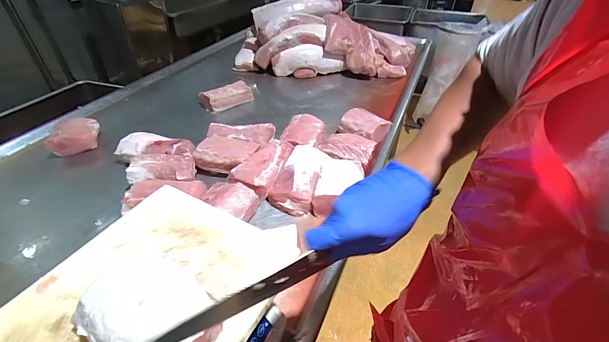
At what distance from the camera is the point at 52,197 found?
85.4 centimetres

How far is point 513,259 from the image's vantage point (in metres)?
0.18

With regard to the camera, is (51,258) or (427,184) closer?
(427,184)

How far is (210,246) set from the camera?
487mm

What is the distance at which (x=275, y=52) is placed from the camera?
4.698ft

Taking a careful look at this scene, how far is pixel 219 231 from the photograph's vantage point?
0.51m

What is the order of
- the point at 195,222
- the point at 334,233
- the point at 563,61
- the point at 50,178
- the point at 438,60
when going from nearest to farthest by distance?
the point at 563,61 → the point at 334,233 → the point at 195,222 → the point at 50,178 → the point at 438,60

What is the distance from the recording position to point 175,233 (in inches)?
20.01

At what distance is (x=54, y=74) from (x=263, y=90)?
1861mm

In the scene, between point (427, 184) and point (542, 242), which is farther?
point (427, 184)

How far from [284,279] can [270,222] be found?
1.463 feet

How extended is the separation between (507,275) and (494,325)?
31 mm

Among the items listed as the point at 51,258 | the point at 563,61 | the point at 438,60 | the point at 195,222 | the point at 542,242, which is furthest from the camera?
the point at 438,60

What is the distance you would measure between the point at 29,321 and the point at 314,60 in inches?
52.64

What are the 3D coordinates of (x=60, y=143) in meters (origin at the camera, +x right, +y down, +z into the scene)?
(-0.760, -0.086, 0.947)

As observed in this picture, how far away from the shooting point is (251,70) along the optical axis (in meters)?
1.55

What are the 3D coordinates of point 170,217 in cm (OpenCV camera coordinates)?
(-23.6, 8.2, 53.4)

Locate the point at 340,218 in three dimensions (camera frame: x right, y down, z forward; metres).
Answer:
(0.037, 0.049, 0.311)

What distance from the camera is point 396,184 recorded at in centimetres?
32.0

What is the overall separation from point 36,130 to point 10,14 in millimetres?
1472

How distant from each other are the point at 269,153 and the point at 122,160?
46.8cm

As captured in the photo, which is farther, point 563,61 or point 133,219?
point 133,219

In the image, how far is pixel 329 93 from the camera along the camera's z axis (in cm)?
152.1
